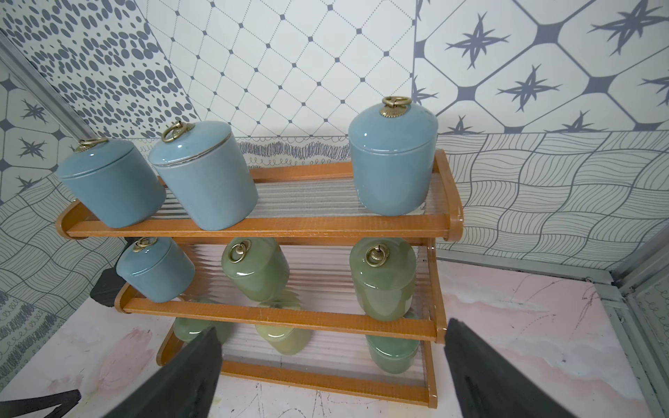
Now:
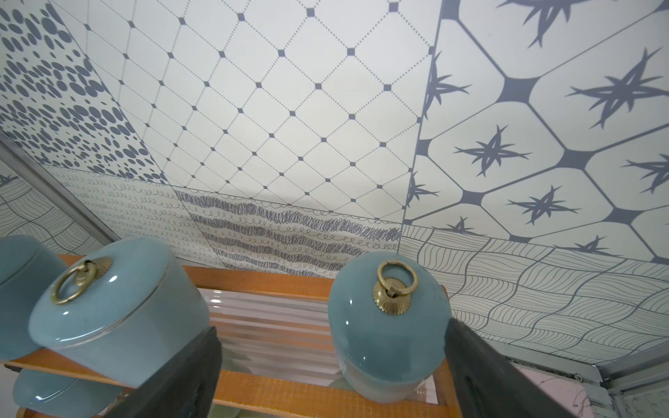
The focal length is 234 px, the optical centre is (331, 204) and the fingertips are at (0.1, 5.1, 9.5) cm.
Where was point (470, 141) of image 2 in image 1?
[458, 34]
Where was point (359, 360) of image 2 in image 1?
[371, 146]
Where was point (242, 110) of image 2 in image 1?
[270, 45]
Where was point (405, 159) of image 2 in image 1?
[406, 65]
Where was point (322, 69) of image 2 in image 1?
out of view
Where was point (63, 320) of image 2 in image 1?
[170, 149]
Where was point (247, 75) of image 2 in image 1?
[273, 10]
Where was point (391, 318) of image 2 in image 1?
[392, 119]
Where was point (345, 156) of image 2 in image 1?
[356, 72]
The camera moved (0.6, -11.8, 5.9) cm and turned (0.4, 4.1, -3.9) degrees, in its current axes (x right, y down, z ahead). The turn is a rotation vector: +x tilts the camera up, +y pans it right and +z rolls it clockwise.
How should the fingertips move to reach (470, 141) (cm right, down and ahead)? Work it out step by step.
Match in image 1: (458, 34)
Lens distortion: small, but non-square pixels can throw off triangulation
Estimated depth ≈ 22.8 cm
Right of the camera ≈ 13.6 cm
Down from the camera ≈ -5.7 cm
From the fingertips = (right, down, depth) − fingertips = (13.6, -5.7, 22.8) − (0.1, 5.1, 9.5) = (13.5, -10.8, 13.3) cm
Between the fingers? no
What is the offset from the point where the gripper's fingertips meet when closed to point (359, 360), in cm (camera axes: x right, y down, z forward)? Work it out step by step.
Match in image 1: (371, 146)
Lens distortion: small
Corrected for the turn = (371, 146) rotated by (-0.4, -4.1, 3.9) degrees = (358, 151)
Parallax in y = 151 − 360 = -209 px
Pixels from centre = 151 − 204 = -53 px
Depth = (focal length × move down − pixels from centre × move ahead) ÷ parallax = (234 × (-11.8) − (-53) × 5.9) ÷ (-209) = (-2761.2 − (-312.7)) ÷ (-209) = -2448.5 ÷ (-209) = 11.7 cm
Right of the camera ≈ 1.4 cm
Down from the camera ≈ 7.3 cm
From the fingertips = (right, down, depth) − fingertips = (1.4, 7.3, 11.7) − (0.1, 5.1, 9.5) = (1.3, 2.2, 2.2) cm
Between the fingers? no
